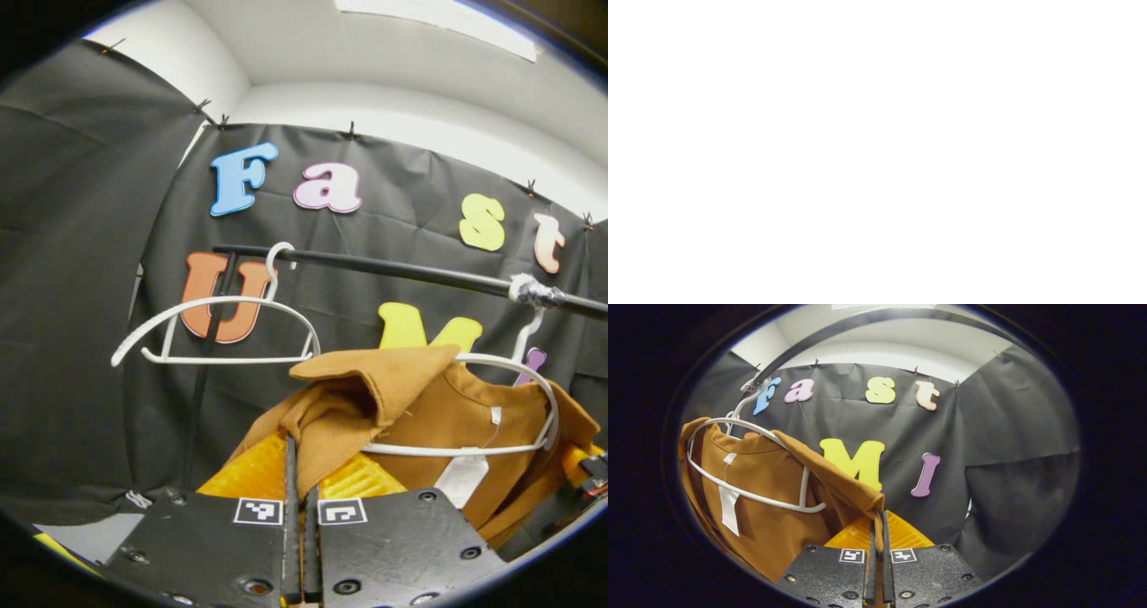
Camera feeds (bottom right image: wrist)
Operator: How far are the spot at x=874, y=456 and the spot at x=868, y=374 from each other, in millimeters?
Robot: 679
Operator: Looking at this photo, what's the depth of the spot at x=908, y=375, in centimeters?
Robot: 87
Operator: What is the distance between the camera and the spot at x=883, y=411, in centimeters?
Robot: 76
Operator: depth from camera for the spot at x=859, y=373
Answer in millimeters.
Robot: 793
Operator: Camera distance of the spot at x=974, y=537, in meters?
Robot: 0.54
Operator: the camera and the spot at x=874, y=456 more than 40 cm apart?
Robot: Yes.
